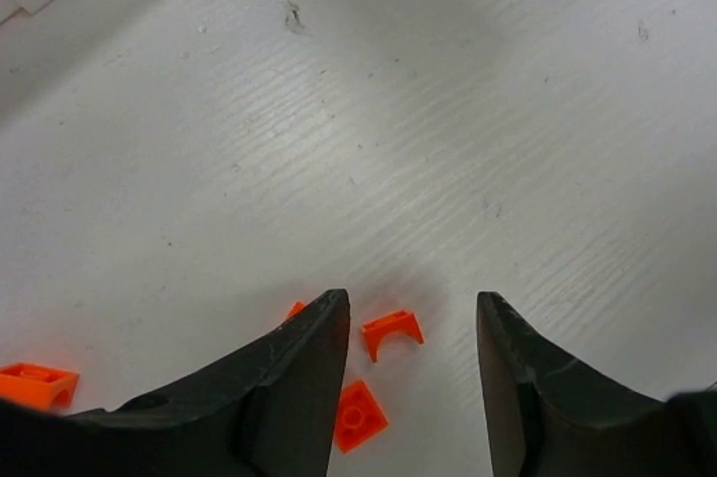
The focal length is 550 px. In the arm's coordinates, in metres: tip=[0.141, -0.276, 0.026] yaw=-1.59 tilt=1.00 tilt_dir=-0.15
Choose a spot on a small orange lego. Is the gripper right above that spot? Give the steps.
Small orange lego: pixel (399, 322)
Where the gripper would land: (409, 302)
Gap right in the picture ≈ -0.004 m
Gap up in the picture ≈ -0.005 m
Picture right, in the arm's axes = (cos(yaw), sin(yaw)) = (cos(-1.59), sin(-1.59)) = (-0.019, -1.000)
Picture up, in the arm's axes = (-sin(yaw), cos(yaw)) = (1.000, -0.019)
Move = gap right * picture right + gap up * picture up = -0.004 * (-0.019, -1.000) + (-0.005) * (1.000, -0.019) = (-0.005, 0.004) m
New position = tip + move = (0.141, -0.276) + (-0.005, 0.004) = (0.136, -0.272) m
Length of the move = sqrt((-0.005)^2 + 0.004^2) = 0.006 m
Lined up (within 0.02 m)? 0.006 < 0.02, so yes
